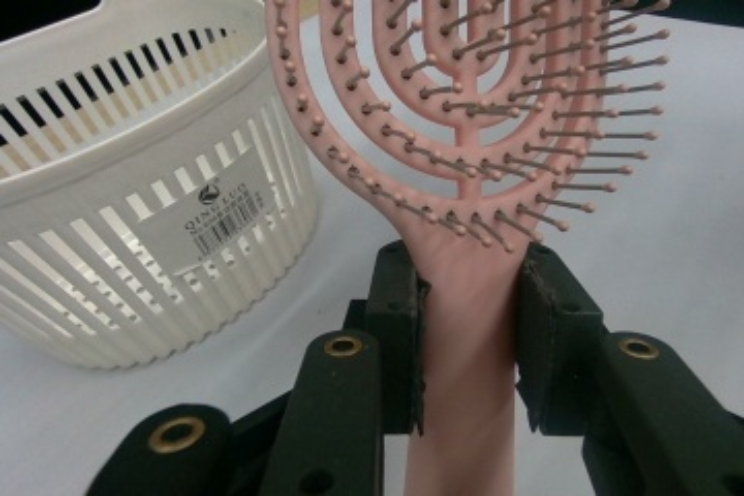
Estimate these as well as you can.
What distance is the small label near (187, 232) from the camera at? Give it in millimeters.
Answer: 157
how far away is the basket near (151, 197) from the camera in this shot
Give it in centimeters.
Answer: 14.2
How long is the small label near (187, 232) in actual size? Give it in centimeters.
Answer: 4.9
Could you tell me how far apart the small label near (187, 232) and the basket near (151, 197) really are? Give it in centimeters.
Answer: 1.9
